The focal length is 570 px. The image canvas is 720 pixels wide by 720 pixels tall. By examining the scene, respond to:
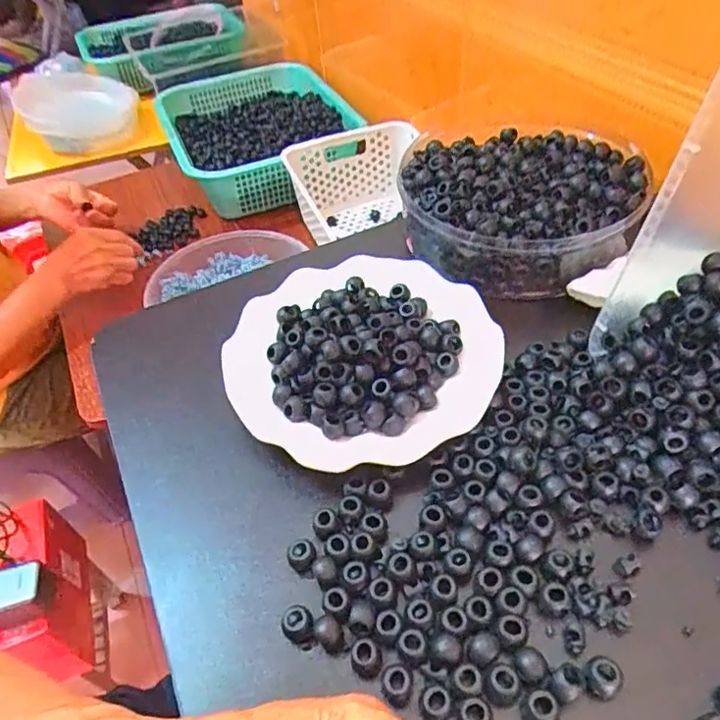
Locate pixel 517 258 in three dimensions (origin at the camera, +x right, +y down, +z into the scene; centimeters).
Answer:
(11.4, -7.3, 41.1)

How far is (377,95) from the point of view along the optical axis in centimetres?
112.4

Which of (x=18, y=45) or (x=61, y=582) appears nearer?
(x=61, y=582)

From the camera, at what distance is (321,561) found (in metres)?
0.299

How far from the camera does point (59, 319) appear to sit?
2.634 ft

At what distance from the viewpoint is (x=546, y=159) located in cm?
45.8

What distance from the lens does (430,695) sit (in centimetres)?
25.3

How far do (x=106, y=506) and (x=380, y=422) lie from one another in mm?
994

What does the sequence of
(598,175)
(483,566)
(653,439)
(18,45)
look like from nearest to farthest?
(483,566), (653,439), (598,175), (18,45)

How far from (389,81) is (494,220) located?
86.5 cm

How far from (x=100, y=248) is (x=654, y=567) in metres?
0.736

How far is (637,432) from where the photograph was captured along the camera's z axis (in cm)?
33.1

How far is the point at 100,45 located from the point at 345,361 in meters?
1.307

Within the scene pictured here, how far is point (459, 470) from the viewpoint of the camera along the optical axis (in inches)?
13.08

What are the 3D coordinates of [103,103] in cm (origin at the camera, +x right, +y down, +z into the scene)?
(-66.1, -66.1, 146.6)

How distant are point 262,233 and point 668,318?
0.655 meters

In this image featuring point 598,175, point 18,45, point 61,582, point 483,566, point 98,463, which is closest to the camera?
point 483,566

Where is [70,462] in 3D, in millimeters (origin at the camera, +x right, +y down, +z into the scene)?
(-563, 199, 1105)

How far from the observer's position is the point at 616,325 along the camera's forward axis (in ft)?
1.214

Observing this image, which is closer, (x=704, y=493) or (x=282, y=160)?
(x=704, y=493)

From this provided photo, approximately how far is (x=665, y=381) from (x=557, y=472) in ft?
0.279

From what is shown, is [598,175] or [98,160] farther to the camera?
[98,160]

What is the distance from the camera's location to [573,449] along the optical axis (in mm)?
325
